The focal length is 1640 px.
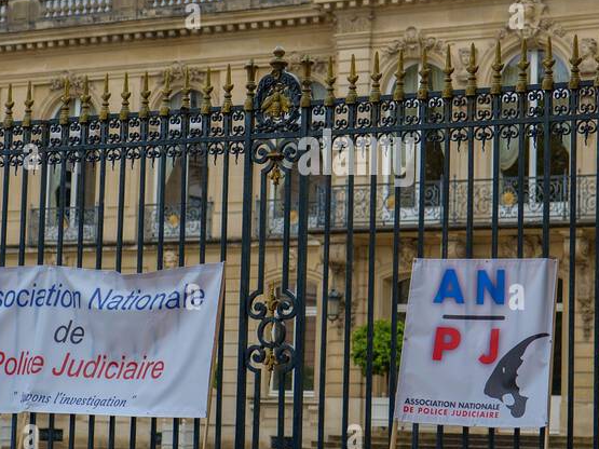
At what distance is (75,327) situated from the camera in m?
9.39

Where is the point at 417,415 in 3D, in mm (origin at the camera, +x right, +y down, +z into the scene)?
(589, 953, 8182)

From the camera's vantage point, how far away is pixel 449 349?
8204mm

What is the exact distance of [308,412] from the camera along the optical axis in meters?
27.0

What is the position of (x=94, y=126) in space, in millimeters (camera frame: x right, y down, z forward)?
(-1238, -591, 9934)

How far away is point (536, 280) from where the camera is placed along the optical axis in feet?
26.5

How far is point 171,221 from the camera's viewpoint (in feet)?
94.6

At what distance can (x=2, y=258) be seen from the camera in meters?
9.99

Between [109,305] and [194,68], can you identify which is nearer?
[109,305]

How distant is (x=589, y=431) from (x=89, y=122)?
46.1ft

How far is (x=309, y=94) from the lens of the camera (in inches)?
356

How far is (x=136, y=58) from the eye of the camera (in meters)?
33.4

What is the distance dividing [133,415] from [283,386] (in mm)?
818

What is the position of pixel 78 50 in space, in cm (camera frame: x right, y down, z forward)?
(-456, -360, 3389)

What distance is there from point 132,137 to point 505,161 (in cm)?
1907

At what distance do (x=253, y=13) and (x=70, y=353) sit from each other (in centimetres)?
2309

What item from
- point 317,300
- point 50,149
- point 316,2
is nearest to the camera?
point 50,149

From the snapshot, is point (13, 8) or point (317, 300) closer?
point (317, 300)

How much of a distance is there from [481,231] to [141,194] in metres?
15.9

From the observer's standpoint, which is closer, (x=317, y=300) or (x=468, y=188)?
(x=468, y=188)

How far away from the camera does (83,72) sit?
3352 centimetres

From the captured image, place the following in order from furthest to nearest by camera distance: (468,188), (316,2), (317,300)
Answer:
(316,2) → (317,300) → (468,188)

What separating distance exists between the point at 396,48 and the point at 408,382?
72.7 ft
